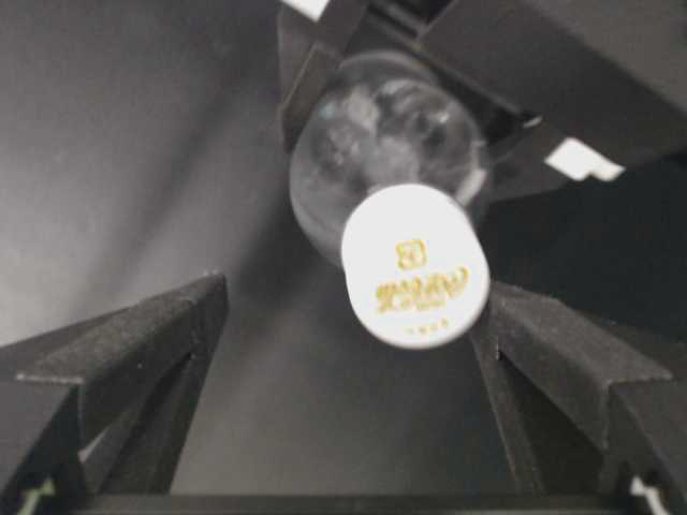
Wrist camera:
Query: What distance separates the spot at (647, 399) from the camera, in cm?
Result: It's about 8.2 centimeters away.
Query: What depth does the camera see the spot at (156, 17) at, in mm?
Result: Approximately 290 millimeters.
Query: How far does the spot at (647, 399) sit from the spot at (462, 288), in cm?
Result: Around 5.9 centimeters, point to point.
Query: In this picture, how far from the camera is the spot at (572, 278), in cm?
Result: The spot at (572, 278) sits about 33.3 centimeters away.
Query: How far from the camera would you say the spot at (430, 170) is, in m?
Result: The depth is 0.187 meters.
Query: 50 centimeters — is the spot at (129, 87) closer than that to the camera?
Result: Yes.
